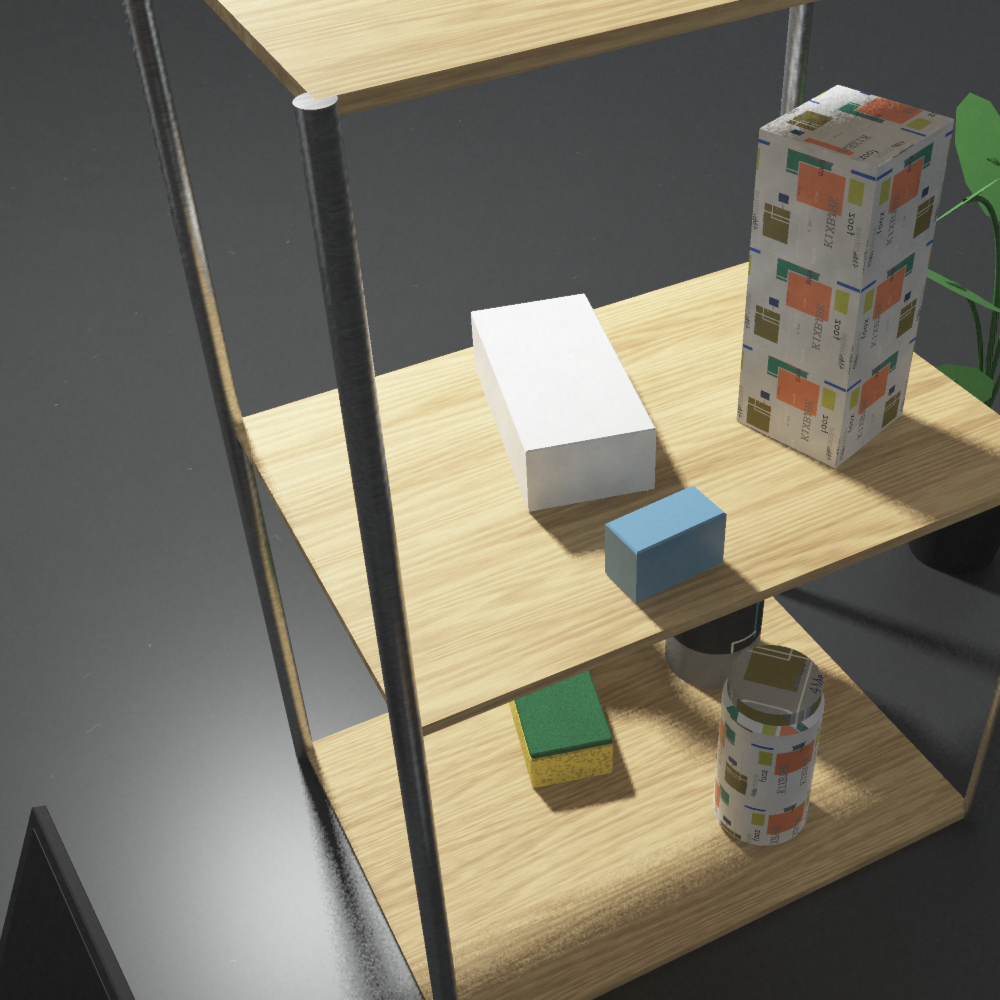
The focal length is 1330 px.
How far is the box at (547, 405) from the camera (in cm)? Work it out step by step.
Real size ≈ 8.3 cm
Endpoints: (496, 425), (627, 376)
Size in the image = √((627 - 496)² + (425 - 376)²) = 140 px
Depth = focal length × real size / size in the image = 1330 × 8.3 / 140 = 78.9 cm
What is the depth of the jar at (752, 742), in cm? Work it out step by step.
Real size ≈ 6.5 cm
Endpoints: (718, 738), (816, 752)
Size in the image = √((816 - 718)² + (752 - 738)²) = 99 px
Depth = focal length × real size / size in the image = 1330 × 6.5 / 99 = 87.3 cm
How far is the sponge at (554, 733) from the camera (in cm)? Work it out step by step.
Real size ≈ 6.7 cm
Endpoints: (520, 743), (605, 719)
Size in the image = √((605 - 520)² + (743 - 719)²) = 88 px
Depth = focal length × real size / size in the image = 1330 × 6.7 / 88 = 101.3 cm
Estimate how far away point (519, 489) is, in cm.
77.5
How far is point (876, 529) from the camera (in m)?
0.733
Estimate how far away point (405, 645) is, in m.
0.593
